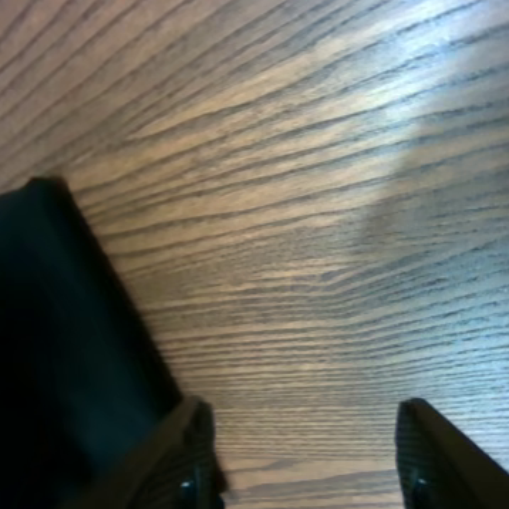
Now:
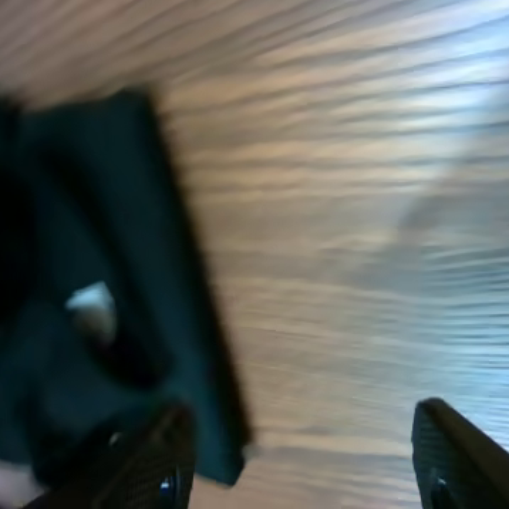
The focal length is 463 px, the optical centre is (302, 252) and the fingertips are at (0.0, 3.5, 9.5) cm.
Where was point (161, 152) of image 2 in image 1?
[78, 227]
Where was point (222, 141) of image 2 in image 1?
[128, 209]
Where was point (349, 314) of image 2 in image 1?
[277, 347]
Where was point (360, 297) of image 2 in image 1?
[283, 330]
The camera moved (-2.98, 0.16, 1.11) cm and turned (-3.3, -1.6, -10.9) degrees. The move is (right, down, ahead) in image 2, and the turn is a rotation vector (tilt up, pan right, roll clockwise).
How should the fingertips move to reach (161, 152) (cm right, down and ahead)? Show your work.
In image 1: (78, 227)
Lens distortion: small
With the camera's turn undone = (78, 227) rotated by (3.3, 1.6, 10.9) degrees = (103, 160)
Shift in x = 103 − 161 = -58 px
Pixels from centre = 103 − 302 = -199 px
Depth = (focal length × move right − pixels from centre × move ahead) ÷ shift = (463 × (-2.98) − (-199) × 1.11) ÷ (-58) = (-1379.74 − (-220.89)) ÷ (-58) = -1158.85 ÷ (-58) = 20.0 cm
Right of the camera = (x − centre x) × depth ÷ focal length = (161 − 302) × 20.0 ÷ 463 = -6.1 cm
Down from the camera = (y − centre y) × depth ÷ focal length = (152 − 252) × 20.0 ÷ 463 = -4.3 cm
From the fingertips = (right, down, depth) − fingertips = (-6.1, -4.3, 20.0) − (0.0, 3.5, 9.5) = (-6.1, -7.8, 10.5) cm
Between the fingers? no
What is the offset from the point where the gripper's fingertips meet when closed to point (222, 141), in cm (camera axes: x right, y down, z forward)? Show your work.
In image 1: (128, 209)
Lens distortion: small
With the camera's turn undone = (128, 209) rotated by (3.3, 1.6, 10.9) degrees = (155, 152)
Shift in x = 155 − 222 = -67 px
Pixels from centre = 155 − 302 = -147 px
Depth = (focal length × move right − pixels from centre × move ahead) ÷ shift = (463 × (-2.98) − (-147) × 1.11) ÷ (-67) = (-1379.74 − (-163.17)) ÷ (-67) = -1216.57 ÷ (-67) = 18.2 cm
Right of the camera = (x − centre x) × depth ÷ focal length = (222 − 302) × 18.2 ÷ 463 = -3.1 cm
Down from the camera = (y − centre y) × depth ÷ focal length = (141 − 252) × 18.2 ÷ 463 = -4.4 cm
From the fingertips = (right, down, depth) − fingertips = (-3.1, -4.4, 18.2) − (0.0, 3.5, 9.5) = (-3.1, -7.9, 8.7) cm
Between the fingers? no
